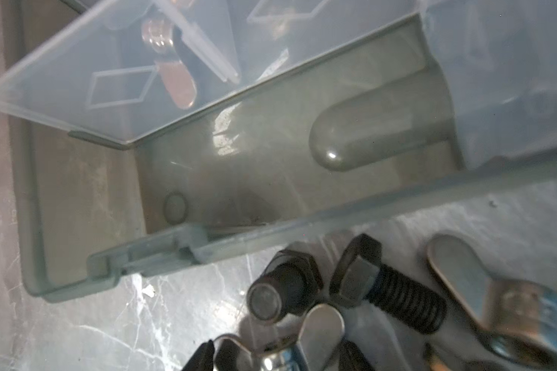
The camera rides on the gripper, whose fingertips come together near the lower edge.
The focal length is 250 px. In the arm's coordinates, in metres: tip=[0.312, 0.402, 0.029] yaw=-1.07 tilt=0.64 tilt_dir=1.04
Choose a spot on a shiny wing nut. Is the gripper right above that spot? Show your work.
Shiny wing nut: pixel (284, 369)
Going straight down, the gripper lands at: (274, 355)
Gap right in the picture: about 0.004 m
Gap up in the picture: about -0.002 m
Picture right, in the arm's axes = (cos(yaw), sin(yaw)) = (cos(-1.07), sin(-1.07)) = (0.480, -0.877)
Picture up, in the arm's axes = (-sin(yaw), cos(yaw)) = (0.877, 0.480)
Move = gap right * picture right + gap up * picture up = 0.004 * (0.480, -0.877) + (-0.002) * (0.877, 0.480) = (0.000, -0.004) m
Goal = tip + move = (0.312, 0.402) + (0.000, -0.004) = (0.312, 0.398) m
Length of the move = sqrt(0.000^2 + (-0.004)^2) = 0.004 m
Lined up (within 0.02 m)? 0.004 < 0.02, so yes
